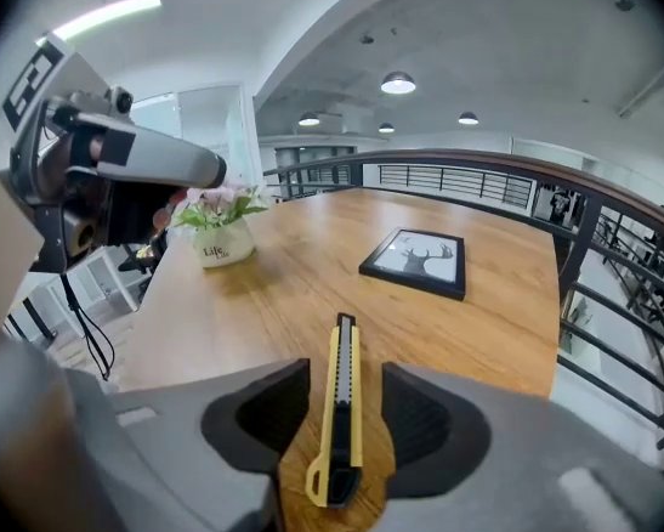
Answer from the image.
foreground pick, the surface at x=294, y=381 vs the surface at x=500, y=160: The surface at x=294, y=381
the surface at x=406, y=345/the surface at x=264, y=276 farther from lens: The surface at x=264, y=276
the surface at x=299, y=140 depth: 4749 mm
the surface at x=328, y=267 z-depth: 306 mm
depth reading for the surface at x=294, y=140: 4704 mm
